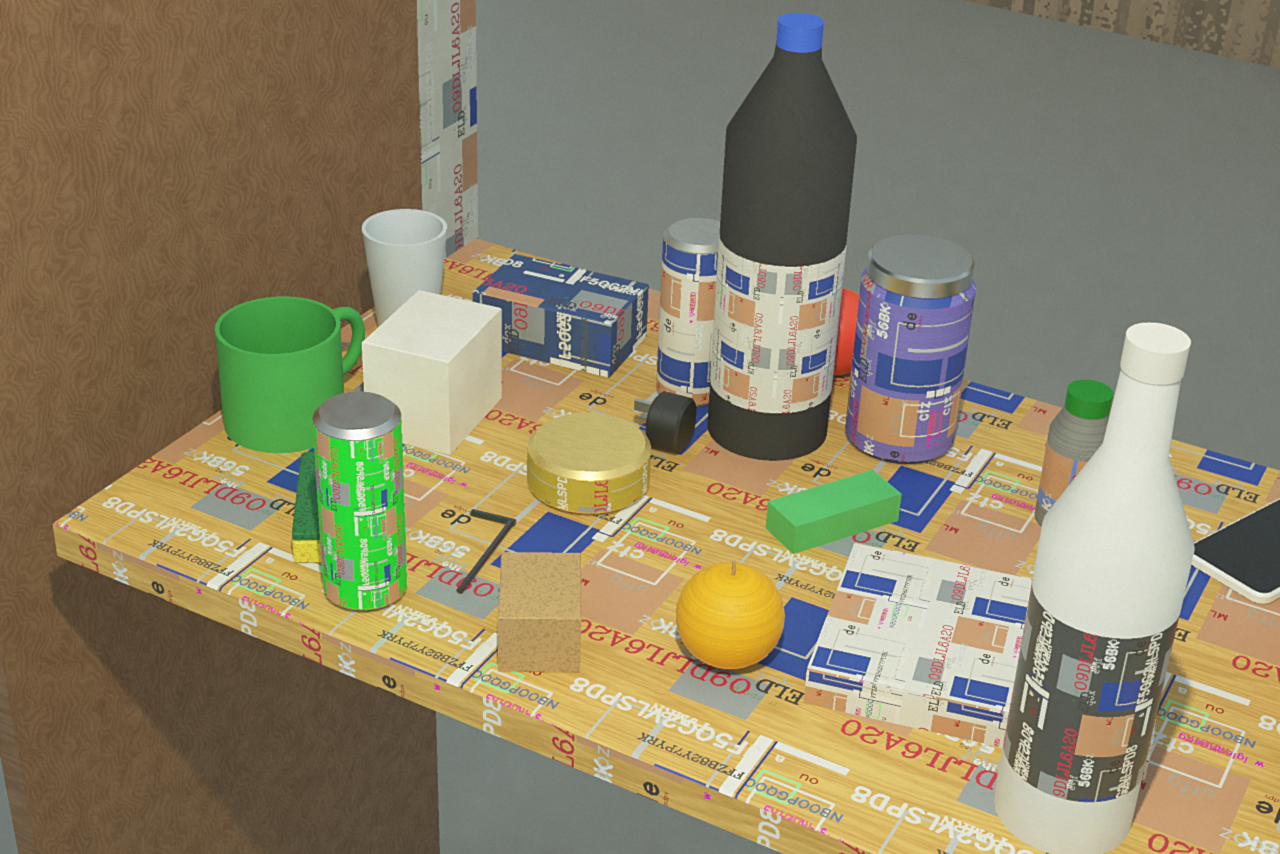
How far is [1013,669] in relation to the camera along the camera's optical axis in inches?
44.42

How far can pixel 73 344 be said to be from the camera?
1.328m

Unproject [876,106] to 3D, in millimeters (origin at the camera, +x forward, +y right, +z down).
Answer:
(4001, 496, -673)

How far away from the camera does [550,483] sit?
128.7cm

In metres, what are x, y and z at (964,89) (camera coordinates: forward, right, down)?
(4.100, 0.698, -0.726)

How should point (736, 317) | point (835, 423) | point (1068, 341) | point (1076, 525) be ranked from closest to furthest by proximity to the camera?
point (1076, 525) < point (736, 317) < point (835, 423) < point (1068, 341)

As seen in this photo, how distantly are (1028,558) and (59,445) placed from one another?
677mm

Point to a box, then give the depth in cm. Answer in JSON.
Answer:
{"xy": [437, 367], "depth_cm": 131.8}

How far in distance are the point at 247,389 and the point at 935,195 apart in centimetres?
248.9

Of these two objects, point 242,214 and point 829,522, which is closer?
point 829,522

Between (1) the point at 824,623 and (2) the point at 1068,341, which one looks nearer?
(1) the point at 824,623

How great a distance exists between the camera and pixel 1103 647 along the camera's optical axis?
0.959 metres

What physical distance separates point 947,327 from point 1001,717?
0.313 meters

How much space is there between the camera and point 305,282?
5.098 ft

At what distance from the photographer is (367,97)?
5.108 ft

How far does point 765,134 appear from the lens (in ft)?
4.078

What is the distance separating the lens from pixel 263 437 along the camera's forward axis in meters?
1.341

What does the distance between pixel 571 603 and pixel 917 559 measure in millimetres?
233
